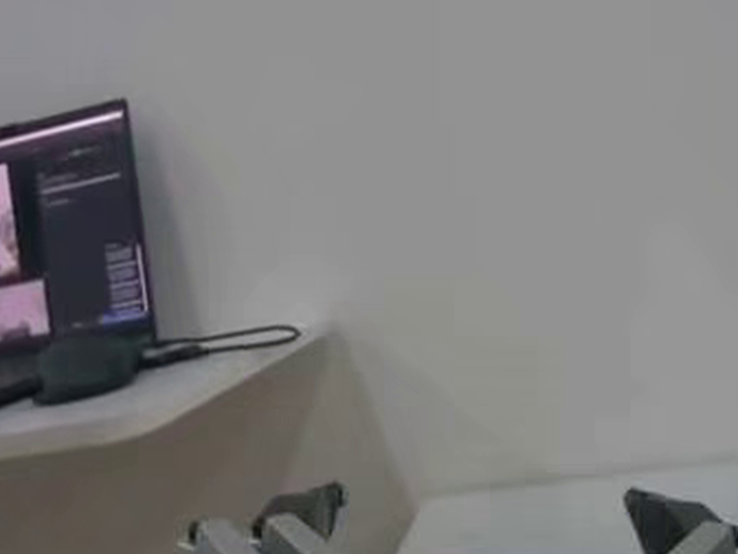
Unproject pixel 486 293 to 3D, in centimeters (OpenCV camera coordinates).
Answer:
(11.8, 1.6, 71.3)

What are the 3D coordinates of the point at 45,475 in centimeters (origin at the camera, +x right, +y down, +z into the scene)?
(-38.1, 23.7, 89.3)

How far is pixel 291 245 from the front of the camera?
0.773 metres

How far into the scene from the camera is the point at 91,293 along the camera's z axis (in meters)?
0.804

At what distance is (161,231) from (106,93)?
157 millimetres

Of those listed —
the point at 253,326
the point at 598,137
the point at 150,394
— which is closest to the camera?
the point at 150,394

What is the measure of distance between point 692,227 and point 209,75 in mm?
509

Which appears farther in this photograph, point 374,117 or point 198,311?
point 198,311

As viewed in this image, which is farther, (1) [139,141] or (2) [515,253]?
(1) [139,141]

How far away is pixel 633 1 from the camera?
649 mm

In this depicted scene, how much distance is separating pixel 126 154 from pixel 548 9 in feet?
1.476

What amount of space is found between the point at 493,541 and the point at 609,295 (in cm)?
25.5

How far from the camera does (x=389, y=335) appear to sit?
74.8cm

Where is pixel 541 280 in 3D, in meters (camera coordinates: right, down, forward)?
(0.170, 0.003, 0.695)

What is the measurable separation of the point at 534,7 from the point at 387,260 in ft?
0.915

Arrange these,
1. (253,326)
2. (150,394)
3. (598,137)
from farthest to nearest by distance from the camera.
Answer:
1. (253,326)
2. (598,137)
3. (150,394)

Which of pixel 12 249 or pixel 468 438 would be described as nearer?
pixel 468 438

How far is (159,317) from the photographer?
828 mm

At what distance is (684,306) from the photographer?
0.655 metres

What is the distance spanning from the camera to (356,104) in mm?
738

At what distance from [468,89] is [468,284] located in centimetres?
18.9

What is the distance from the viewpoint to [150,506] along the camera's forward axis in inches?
33.66

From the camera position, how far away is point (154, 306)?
2.718 ft
